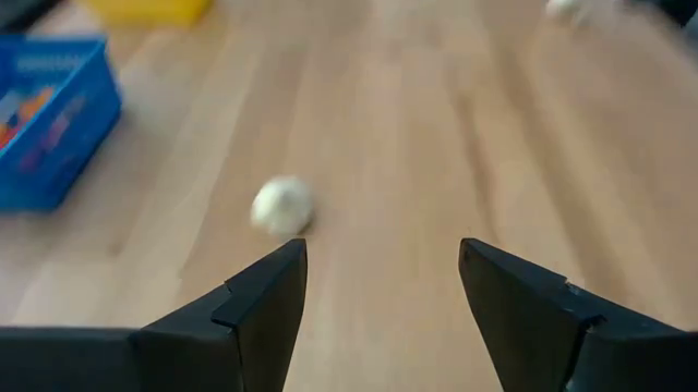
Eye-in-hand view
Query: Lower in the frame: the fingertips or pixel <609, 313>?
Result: pixel <609, 313>
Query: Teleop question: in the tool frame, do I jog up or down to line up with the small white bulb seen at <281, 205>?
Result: down
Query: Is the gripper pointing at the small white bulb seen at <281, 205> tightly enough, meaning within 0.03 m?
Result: no
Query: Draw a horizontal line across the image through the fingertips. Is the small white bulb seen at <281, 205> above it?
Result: yes
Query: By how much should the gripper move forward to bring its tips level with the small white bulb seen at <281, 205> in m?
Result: 0.108
